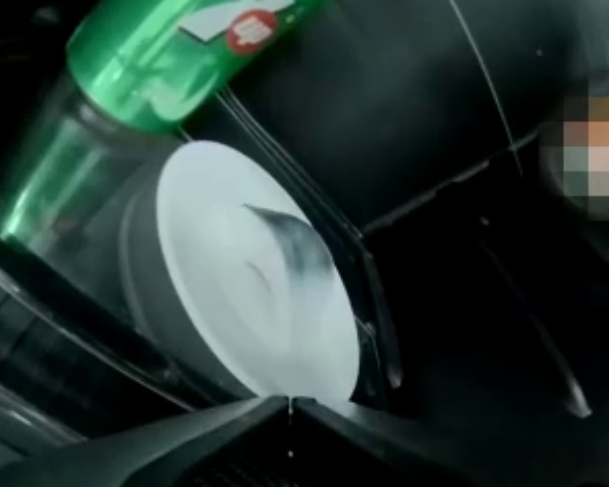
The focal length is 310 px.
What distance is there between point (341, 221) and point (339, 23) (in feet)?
0.63

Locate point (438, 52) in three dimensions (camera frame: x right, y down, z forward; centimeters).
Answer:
(10.6, -14.9, 21.5)

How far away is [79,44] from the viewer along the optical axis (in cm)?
9.0

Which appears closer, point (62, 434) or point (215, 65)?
point (215, 65)

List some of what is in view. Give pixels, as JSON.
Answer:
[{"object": "white plate", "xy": [248, 267]}]

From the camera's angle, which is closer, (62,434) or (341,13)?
(62,434)

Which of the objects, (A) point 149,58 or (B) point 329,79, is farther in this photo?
(B) point 329,79

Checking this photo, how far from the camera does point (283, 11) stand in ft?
0.31

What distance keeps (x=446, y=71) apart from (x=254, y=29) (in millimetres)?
194

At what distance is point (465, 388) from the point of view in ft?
0.62

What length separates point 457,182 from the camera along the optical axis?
12.02 inches

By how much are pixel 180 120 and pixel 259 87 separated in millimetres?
145

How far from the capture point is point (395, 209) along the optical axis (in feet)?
1.10

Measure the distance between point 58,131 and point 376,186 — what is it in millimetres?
275

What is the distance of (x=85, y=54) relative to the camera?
90 mm

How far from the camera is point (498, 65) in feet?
0.70

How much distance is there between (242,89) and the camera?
9.74 inches

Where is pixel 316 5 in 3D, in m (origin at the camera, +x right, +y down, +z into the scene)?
(0.006, -0.090, 0.102)
